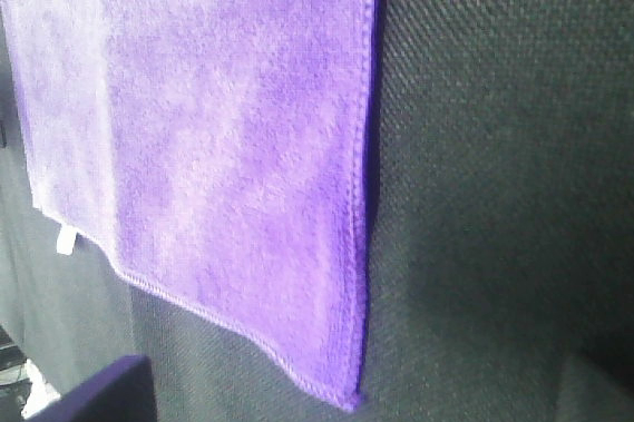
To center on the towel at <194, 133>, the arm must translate left.
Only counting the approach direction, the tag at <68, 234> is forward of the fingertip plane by 0.229 meters.
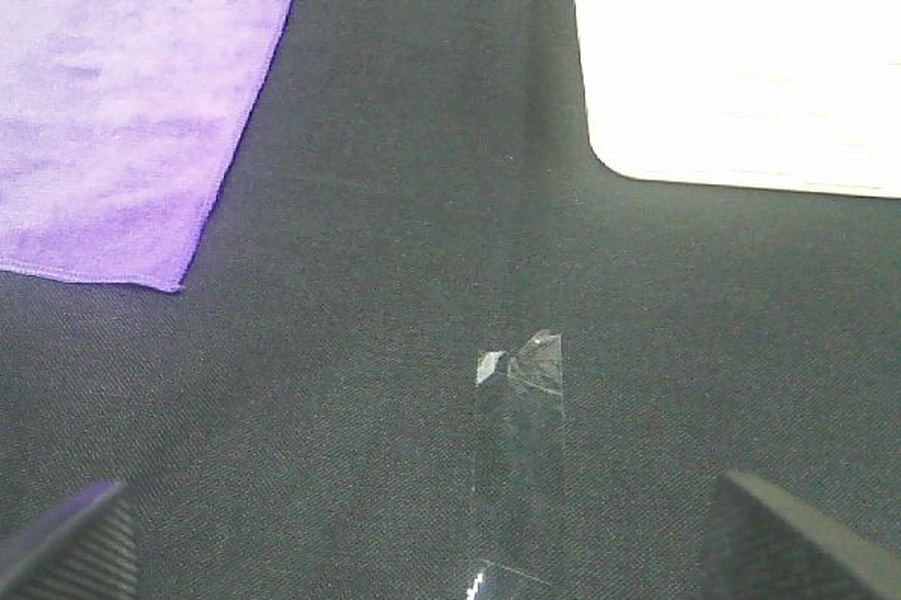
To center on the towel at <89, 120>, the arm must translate left.
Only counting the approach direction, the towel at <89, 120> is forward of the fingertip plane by 0.399 meters.
